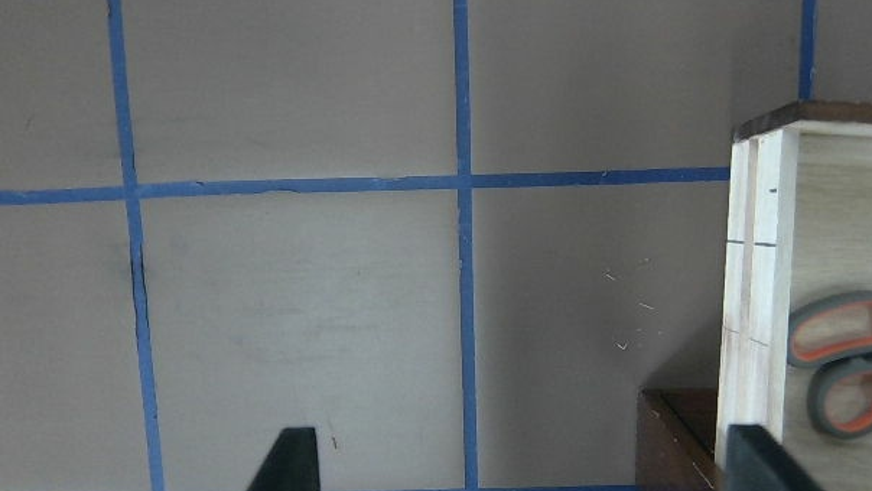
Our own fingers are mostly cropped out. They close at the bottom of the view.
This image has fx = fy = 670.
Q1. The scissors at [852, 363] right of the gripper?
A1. yes

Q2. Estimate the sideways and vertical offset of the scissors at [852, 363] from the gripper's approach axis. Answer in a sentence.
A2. To line the gripper up with the scissors at [852, 363] in its own frame, it should move 0.205 m to the right and 0.029 m down.

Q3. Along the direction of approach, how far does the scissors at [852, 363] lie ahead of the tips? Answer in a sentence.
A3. To be level with the scissors at [852, 363], the gripper must still advance 0.212 m.

